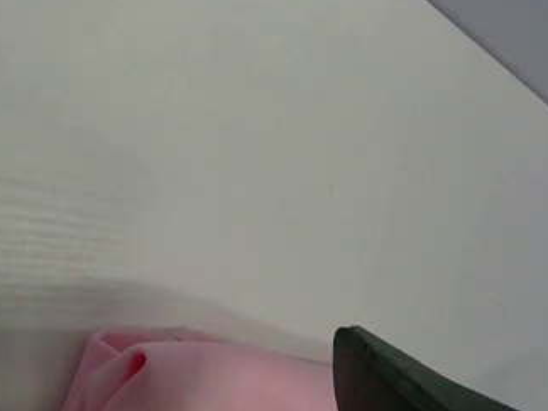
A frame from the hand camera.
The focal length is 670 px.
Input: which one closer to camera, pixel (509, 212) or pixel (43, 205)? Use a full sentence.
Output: In the comparison between pixel (509, 212) and pixel (43, 205), the closer to the camera is pixel (43, 205).
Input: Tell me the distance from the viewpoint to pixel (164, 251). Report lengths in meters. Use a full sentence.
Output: Pixel (164, 251) appears at a camera distance of 0.208 m.
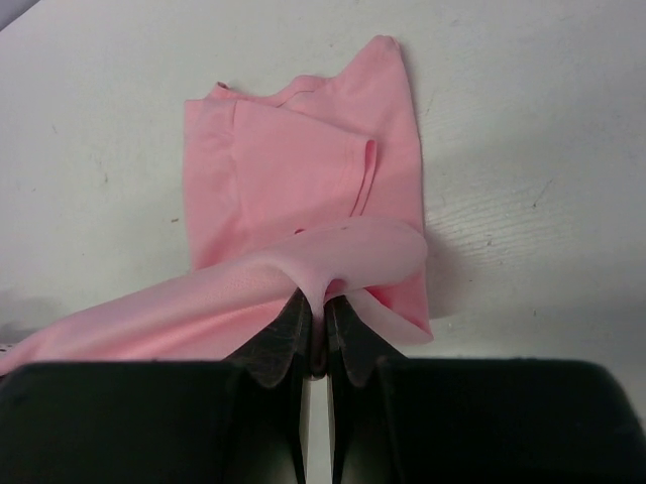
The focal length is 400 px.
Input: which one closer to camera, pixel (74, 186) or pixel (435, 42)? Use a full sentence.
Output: In the comparison between pixel (74, 186) and pixel (435, 42), the closer to the camera is pixel (435, 42).
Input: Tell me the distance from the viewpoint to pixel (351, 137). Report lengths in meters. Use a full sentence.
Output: Pixel (351, 137) appears at a camera distance of 0.298 m.
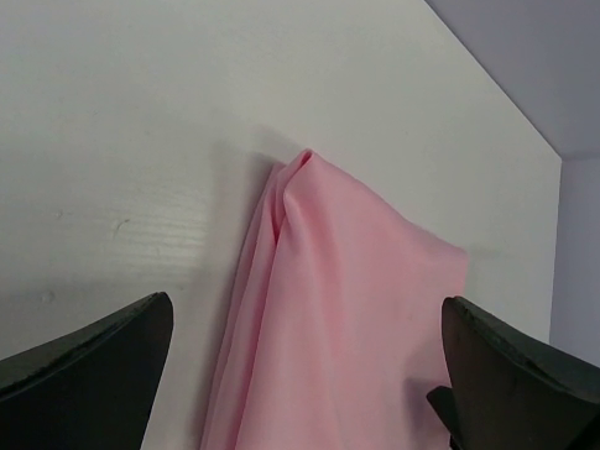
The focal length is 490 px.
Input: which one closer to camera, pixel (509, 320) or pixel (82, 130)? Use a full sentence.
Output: In the comparison between pixel (509, 320) and pixel (82, 130), the closer to the camera is pixel (82, 130).
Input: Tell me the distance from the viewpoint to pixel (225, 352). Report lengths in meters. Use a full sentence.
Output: Pixel (225, 352) appears at a camera distance of 0.233 m.
